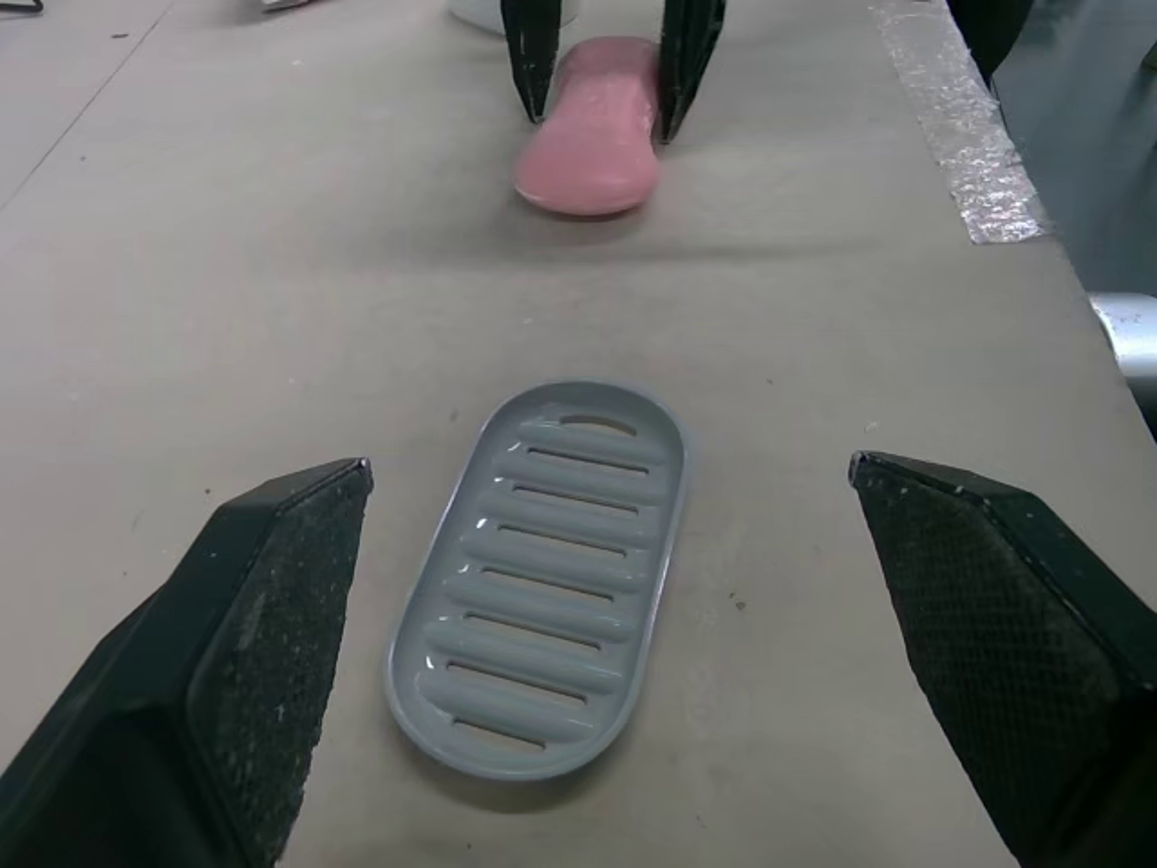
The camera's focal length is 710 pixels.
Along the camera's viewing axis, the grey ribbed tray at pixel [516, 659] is 0.156 meters out.
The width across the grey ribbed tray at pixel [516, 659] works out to 0.057 meters.
